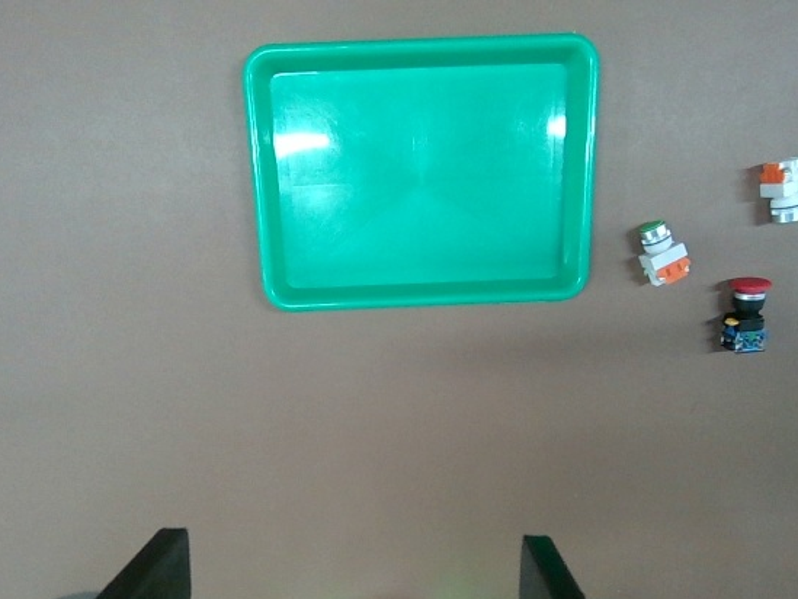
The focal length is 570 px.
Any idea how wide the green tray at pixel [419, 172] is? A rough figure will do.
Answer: roughly 13 inches
